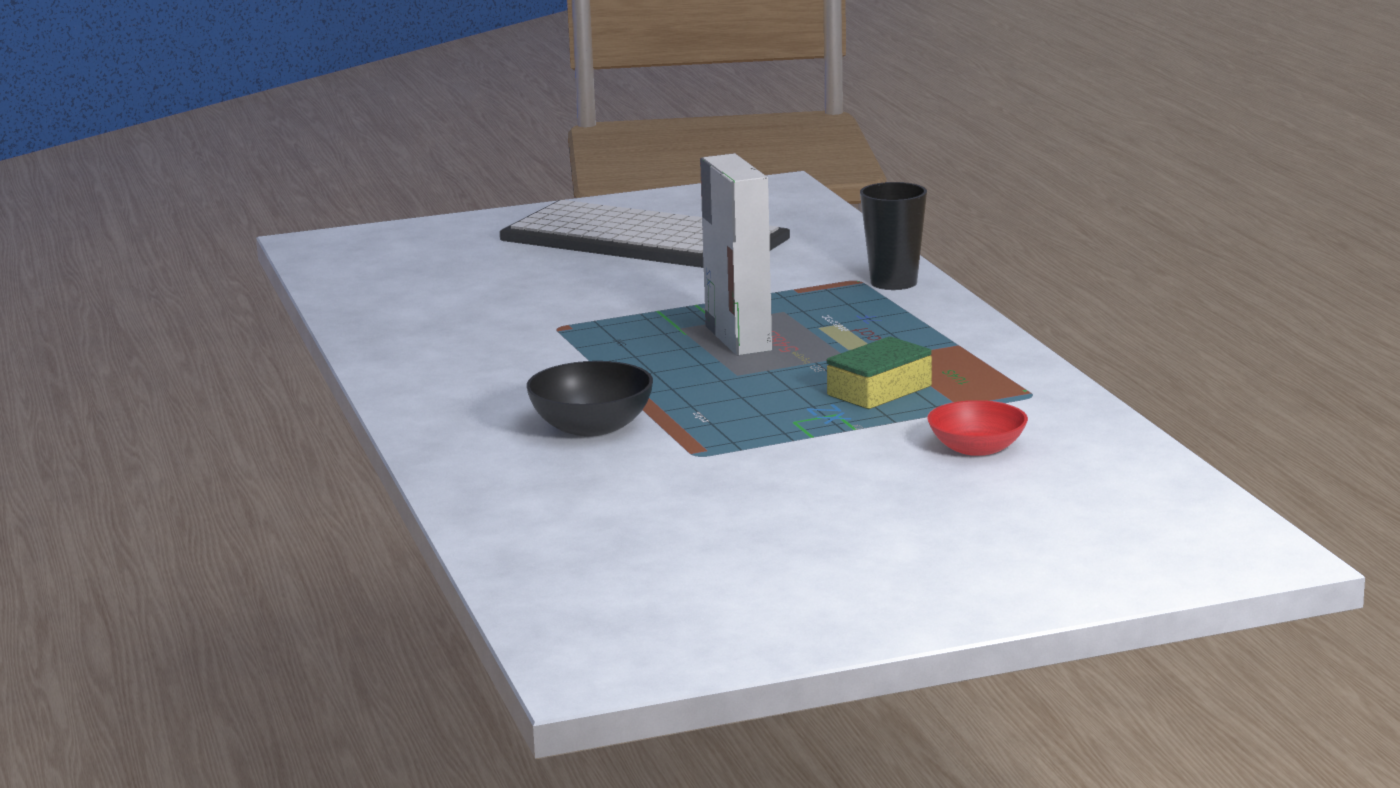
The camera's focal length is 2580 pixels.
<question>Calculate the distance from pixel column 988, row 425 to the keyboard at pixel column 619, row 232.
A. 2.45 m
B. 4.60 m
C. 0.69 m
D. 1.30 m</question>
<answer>C.</answer>
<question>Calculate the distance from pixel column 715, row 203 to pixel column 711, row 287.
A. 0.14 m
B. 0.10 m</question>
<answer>B.</answer>
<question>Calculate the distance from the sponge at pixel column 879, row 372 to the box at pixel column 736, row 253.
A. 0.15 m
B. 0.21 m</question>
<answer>B.</answer>
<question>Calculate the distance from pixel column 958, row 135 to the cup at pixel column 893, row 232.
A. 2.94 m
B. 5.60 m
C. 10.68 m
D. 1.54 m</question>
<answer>A.</answer>
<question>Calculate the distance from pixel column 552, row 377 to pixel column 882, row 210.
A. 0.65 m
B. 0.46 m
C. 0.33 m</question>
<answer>B.</answer>
